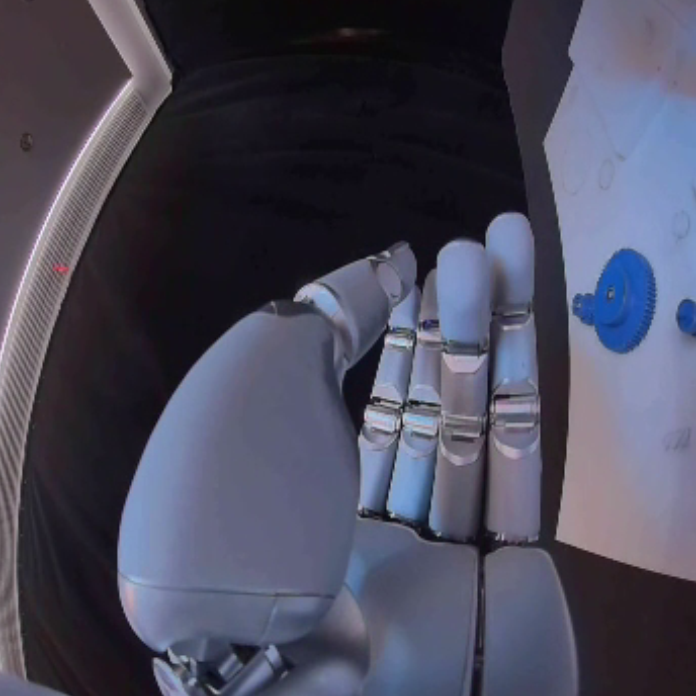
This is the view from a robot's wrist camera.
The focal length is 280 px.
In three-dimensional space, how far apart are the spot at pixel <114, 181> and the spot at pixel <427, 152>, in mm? Approximately 1666 mm.
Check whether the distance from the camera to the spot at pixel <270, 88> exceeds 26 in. Yes
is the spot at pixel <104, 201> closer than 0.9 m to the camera No
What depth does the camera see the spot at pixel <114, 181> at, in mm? The camera is 1132 mm from the spot at pixel <114, 181>.
